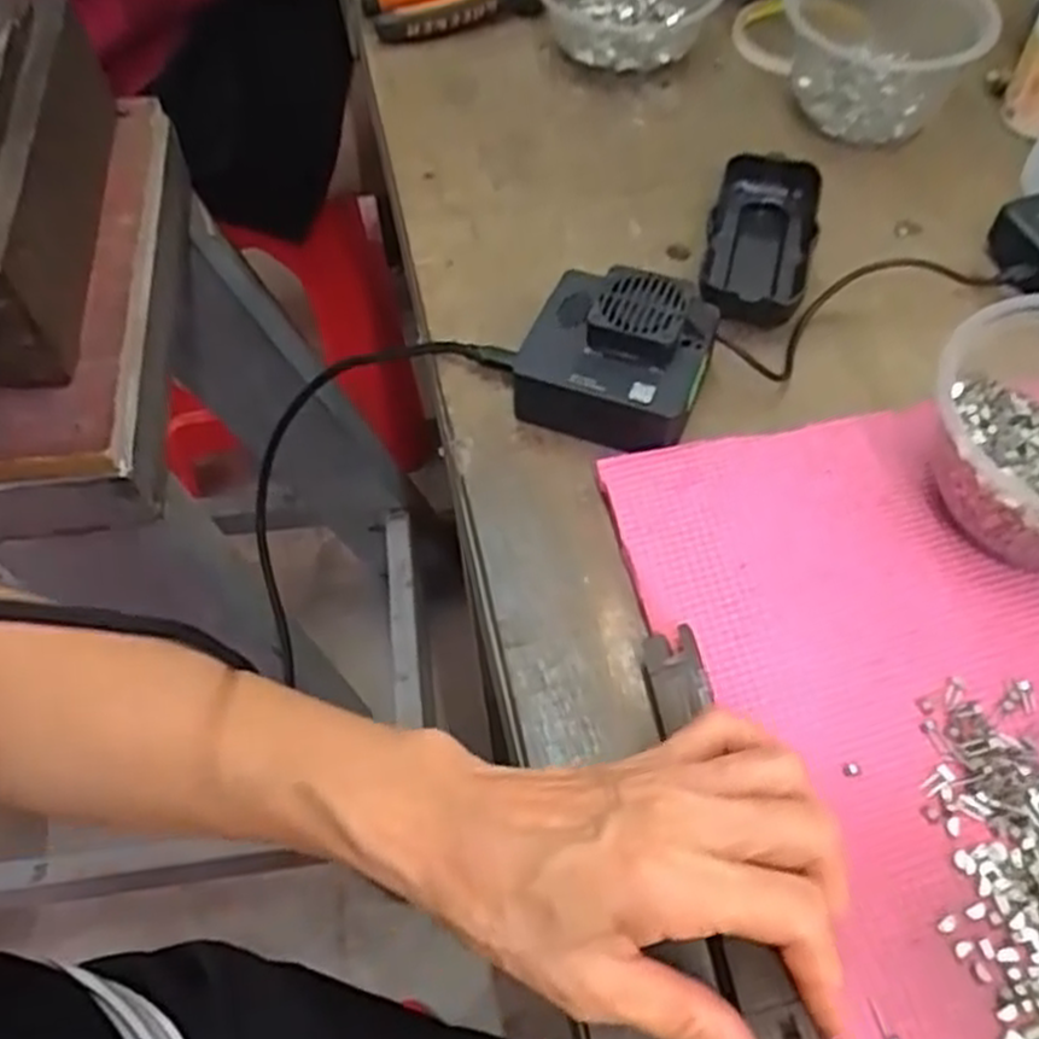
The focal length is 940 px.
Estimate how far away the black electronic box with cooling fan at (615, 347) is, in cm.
42.4
